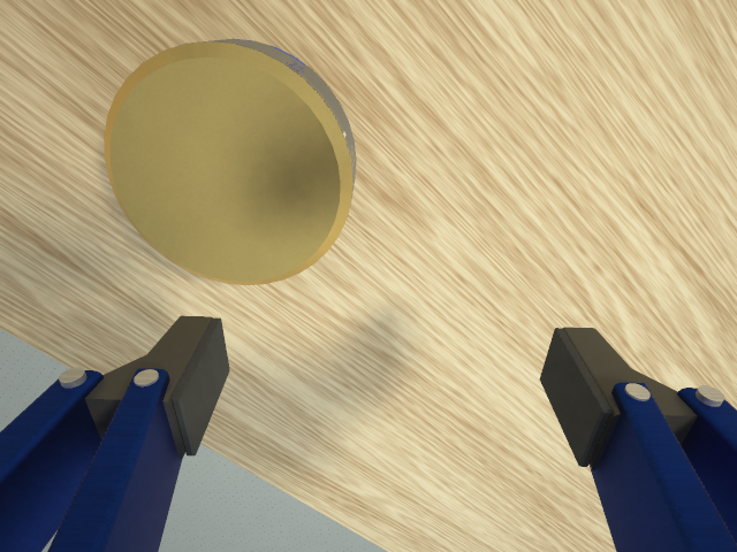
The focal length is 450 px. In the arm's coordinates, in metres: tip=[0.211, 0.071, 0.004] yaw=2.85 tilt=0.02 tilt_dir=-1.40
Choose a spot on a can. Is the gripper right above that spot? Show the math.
Can: pixel (232, 160)
Going straight down, the gripper lands at: (383, 223)
Gap right in the image: about -0.052 m
Gap up in the image: about 0.035 m
Image right, in the arm's axes = (cos(yaw), sin(yaw)) = (cos(2.85), sin(2.85)) = (-0.958, 0.287)
Image up, in the arm's axes = (-sin(yaw), cos(yaw)) = (-0.287, -0.958)
Move = gap right * image right + gap up * image up = -0.052 * (-0.958, 0.287) + 0.035 * (-0.287, -0.958) = (0.040, -0.048) m
New position = tip + move = (0.211, 0.071) + (0.040, -0.048) = (0.251, 0.023) m
Length of the move = sqrt(0.040^2 + (-0.048)^2) = 0.062 m
Lined up (within 0.02 m)? 0.062 >= 0.02, so no
